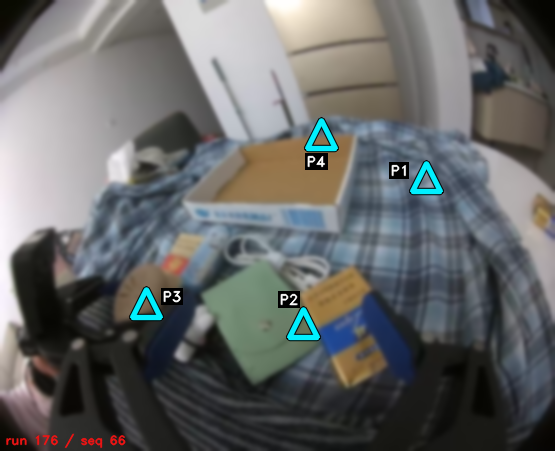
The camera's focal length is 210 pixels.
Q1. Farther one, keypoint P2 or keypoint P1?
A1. keypoint P1

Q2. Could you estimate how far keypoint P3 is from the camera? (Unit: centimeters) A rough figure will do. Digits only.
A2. 17

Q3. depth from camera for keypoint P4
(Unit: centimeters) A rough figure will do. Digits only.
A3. 40

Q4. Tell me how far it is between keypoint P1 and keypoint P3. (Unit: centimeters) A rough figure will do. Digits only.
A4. 35

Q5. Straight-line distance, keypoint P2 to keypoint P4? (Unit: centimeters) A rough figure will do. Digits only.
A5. 37

